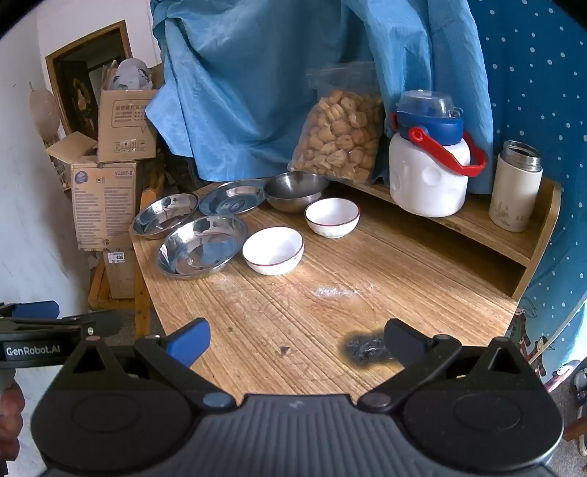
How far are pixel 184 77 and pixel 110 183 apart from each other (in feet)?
1.140

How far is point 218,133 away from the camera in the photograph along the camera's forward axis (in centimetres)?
62.2

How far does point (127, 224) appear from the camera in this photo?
0.689m

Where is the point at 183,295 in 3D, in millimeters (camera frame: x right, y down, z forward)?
(-170, 61, 379)

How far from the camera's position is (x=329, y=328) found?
0.304 m

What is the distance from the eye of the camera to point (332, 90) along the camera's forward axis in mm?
383

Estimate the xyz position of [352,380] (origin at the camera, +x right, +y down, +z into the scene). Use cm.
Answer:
(5.5, 12.6, 24.8)

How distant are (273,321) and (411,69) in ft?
1.255

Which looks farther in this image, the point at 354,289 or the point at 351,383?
the point at 354,289

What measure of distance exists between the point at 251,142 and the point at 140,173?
1.110 feet

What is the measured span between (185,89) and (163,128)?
0.363ft

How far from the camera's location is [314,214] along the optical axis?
0.451 m

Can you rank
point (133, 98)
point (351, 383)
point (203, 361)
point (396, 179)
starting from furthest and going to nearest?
point (133, 98) → point (396, 179) → point (203, 361) → point (351, 383)

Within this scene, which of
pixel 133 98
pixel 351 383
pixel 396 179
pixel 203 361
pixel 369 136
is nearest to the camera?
pixel 351 383

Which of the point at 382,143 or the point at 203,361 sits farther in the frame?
the point at 382,143

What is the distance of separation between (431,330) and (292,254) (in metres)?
0.216

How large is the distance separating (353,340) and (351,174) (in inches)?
9.69

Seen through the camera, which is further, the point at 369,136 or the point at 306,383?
the point at 369,136

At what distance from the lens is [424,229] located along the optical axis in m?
0.419

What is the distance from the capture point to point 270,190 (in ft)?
1.659

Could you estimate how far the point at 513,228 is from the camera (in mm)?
272

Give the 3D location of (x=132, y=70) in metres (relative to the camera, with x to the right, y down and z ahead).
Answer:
(-0.469, -0.522, 0.529)

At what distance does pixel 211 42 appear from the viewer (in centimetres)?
43.4
